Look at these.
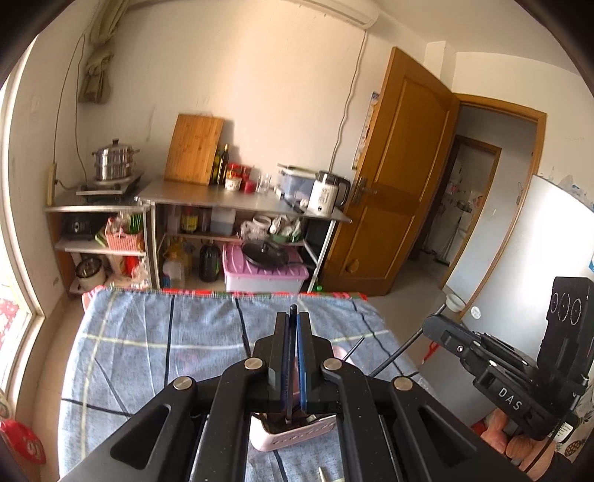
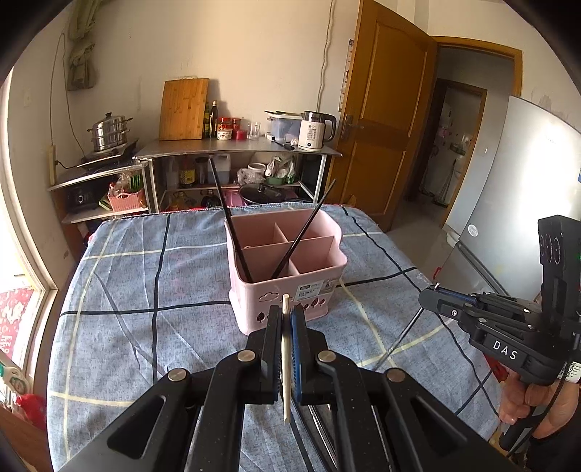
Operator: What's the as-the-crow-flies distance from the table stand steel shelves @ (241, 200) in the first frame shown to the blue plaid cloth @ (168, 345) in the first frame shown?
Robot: about 0.97 m
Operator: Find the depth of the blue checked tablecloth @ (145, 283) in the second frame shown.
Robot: about 0.34 m
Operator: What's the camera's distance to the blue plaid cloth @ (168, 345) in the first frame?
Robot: about 0.38 m
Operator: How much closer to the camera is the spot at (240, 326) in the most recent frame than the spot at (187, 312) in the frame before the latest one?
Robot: 0.16 m
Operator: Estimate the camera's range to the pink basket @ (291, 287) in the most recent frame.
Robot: about 0.27 m
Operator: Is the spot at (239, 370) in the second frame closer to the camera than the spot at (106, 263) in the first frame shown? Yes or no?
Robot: yes
